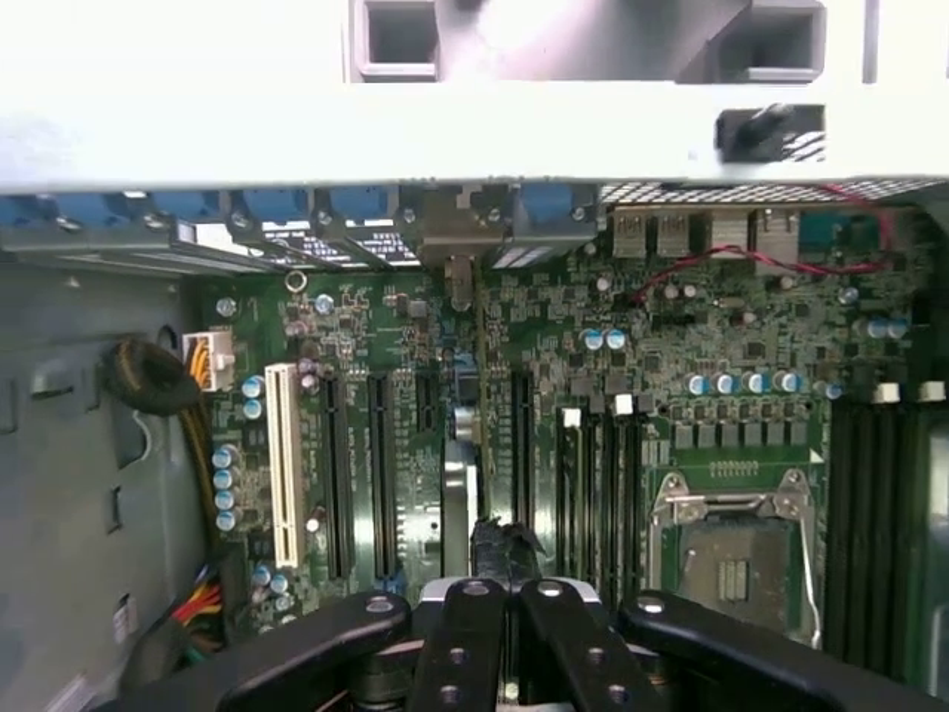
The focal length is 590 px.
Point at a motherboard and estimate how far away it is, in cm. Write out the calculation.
Position in the image: (641, 393)
Edge pixels: (213, 423), (832, 428)
Span in pixels = √((832 - 213)² + (428 - 423)²) = 619 px
True span ≈ 27.5 cm
Distance = focal length × true span / span in pixels = 590 × 27.5 / 619 = 26.2 cm
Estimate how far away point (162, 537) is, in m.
0.225
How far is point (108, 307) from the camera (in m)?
0.194
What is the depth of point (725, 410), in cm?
25.8
